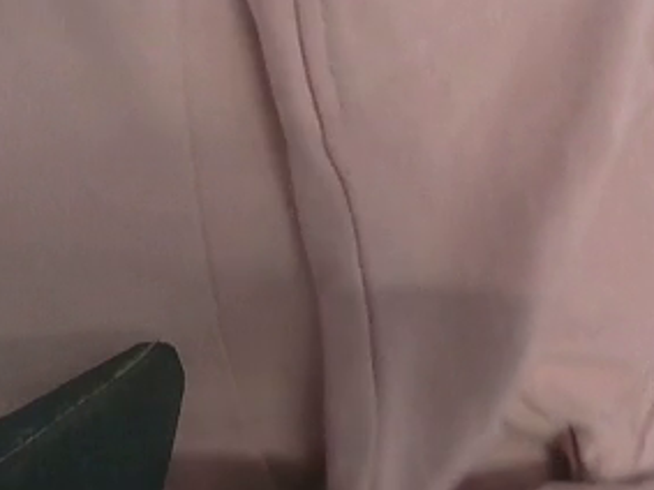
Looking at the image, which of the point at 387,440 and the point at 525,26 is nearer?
the point at 387,440

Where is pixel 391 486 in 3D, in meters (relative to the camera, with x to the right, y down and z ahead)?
(0.012, 0.043, 0.162)

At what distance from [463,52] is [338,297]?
5.8 cm

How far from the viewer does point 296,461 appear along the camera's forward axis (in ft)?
0.586

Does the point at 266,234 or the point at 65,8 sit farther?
the point at 266,234

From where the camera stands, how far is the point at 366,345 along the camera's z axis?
0.158m

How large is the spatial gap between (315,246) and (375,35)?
4.1 centimetres

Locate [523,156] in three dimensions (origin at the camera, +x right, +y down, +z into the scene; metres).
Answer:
(0.042, -0.019, 0.192)

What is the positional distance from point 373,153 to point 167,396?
0.062m

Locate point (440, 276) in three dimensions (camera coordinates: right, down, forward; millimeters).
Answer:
(22, 6, 172)

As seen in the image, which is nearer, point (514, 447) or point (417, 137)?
point (417, 137)

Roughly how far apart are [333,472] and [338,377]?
1.8 cm

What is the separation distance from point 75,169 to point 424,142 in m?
0.067

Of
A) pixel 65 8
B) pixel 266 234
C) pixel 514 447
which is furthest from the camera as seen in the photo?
pixel 514 447

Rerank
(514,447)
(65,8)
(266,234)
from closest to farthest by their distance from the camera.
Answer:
(65,8)
(266,234)
(514,447)

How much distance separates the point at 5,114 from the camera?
0.149m

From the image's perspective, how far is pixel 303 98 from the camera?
0.168 metres

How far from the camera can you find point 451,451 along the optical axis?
166 millimetres

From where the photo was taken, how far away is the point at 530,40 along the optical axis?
0.188m

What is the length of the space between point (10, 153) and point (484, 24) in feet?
0.306

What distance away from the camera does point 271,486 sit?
0.179 m

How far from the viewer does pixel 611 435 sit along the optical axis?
20.9 cm

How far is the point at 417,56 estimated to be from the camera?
0.177 metres
